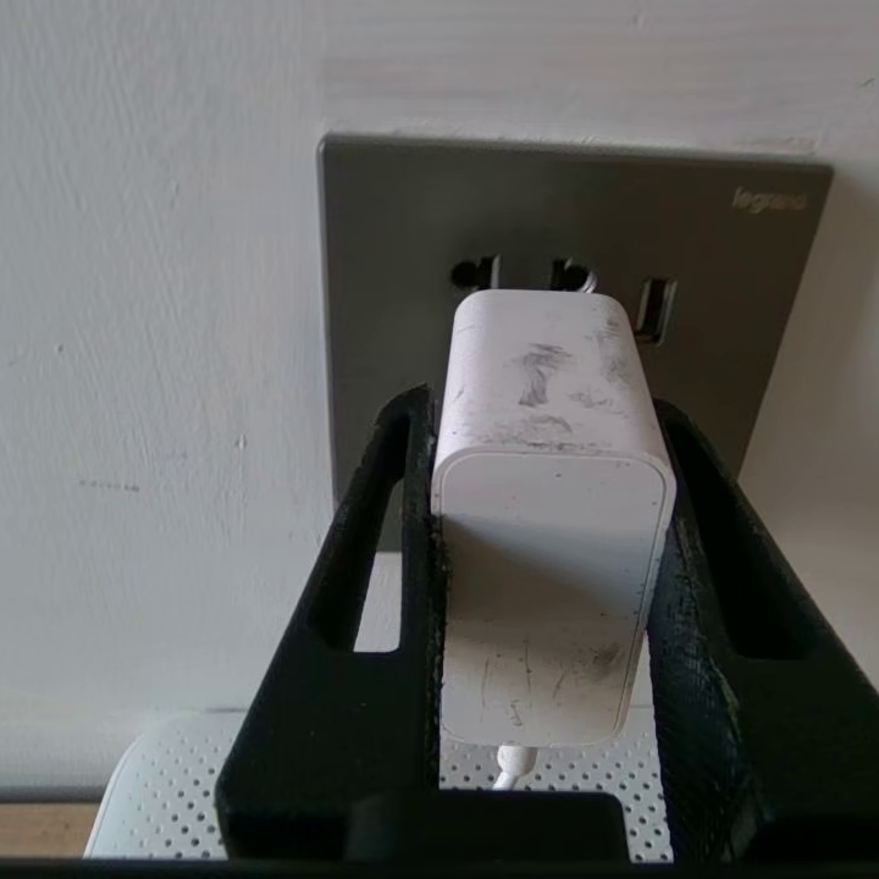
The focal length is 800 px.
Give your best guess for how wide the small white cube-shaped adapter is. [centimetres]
2.9 centimetres.
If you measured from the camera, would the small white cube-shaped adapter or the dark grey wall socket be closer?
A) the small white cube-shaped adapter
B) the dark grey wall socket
A
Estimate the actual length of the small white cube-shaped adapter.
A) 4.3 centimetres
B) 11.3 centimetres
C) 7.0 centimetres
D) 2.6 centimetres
C
